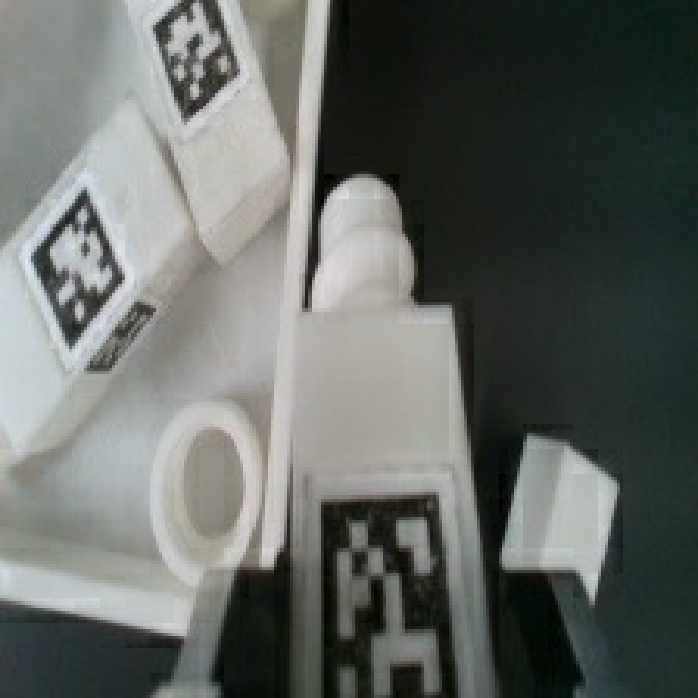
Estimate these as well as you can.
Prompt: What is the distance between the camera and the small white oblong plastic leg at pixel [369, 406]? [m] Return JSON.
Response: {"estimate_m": 0.08}

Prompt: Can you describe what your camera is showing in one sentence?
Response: My gripper is holding a white block-like part with a black-and-white square marker and a rounded, ridged end, beside a white tray containing two more marked white parts and a white ring, with a dark surface to the right.

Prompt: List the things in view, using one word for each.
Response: Gripper, tray, ring, blocks, markers, table

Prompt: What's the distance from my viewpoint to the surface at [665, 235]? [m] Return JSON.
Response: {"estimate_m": 0.20}

